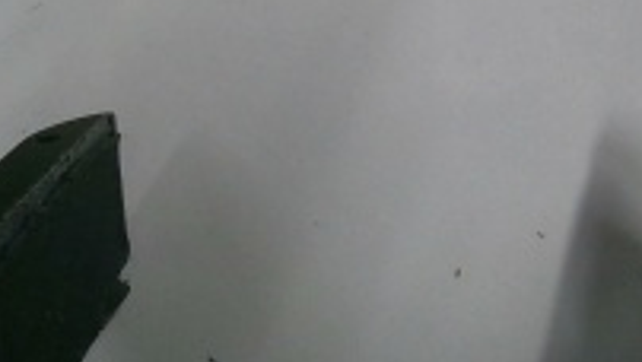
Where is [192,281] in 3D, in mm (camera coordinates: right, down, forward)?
(-19, 14, 103)

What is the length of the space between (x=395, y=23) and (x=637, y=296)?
0.06 meters

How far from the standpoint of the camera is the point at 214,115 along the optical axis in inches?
4.47

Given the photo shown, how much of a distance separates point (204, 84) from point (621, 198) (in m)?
0.07

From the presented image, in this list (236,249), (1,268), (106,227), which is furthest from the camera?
(236,249)

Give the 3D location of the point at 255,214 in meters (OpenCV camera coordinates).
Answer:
(-0.010, 0.005, 0.107)

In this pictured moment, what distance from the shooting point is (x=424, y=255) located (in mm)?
104

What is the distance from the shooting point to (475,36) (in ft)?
0.39

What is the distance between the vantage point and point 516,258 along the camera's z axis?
4.10 inches

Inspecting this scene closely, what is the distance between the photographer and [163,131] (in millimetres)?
112

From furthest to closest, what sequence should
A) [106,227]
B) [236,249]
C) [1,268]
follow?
[236,249]
[106,227]
[1,268]

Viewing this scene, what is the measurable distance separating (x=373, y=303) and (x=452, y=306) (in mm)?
11

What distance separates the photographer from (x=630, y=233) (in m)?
0.10

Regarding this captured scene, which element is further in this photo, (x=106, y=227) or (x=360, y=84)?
(x=360, y=84)

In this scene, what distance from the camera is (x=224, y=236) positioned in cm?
10.6

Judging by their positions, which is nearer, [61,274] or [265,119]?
[61,274]

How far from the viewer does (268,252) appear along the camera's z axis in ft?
0.34

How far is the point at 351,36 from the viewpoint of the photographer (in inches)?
4.69

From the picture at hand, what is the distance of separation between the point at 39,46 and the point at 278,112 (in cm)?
4.4

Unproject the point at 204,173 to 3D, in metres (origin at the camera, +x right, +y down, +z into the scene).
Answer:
(-0.018, -0.001, 0.110)

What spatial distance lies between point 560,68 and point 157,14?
0.07m
